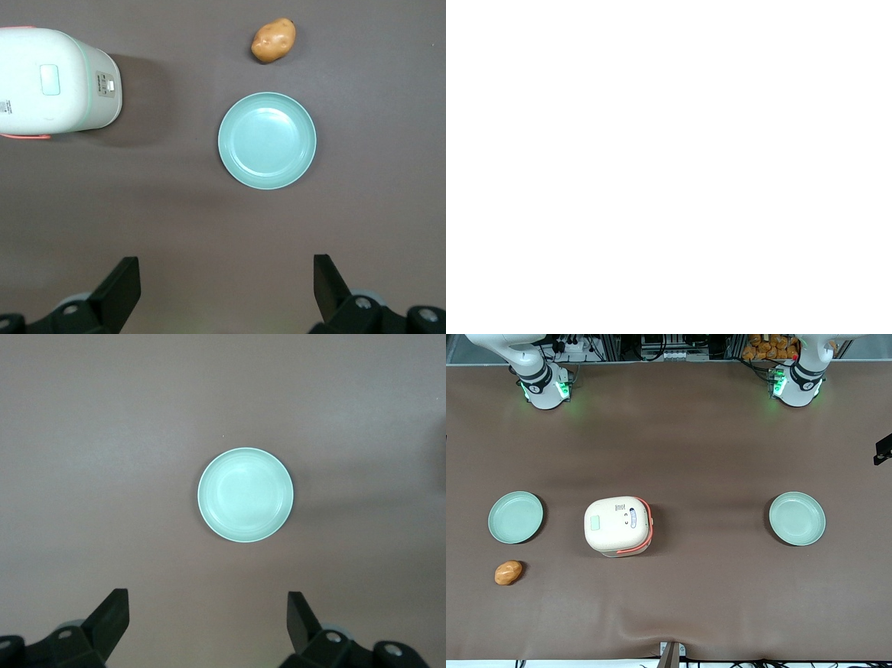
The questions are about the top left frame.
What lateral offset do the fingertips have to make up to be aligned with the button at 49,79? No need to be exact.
It comes to 29 cm left.
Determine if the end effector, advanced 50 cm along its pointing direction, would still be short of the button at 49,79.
no
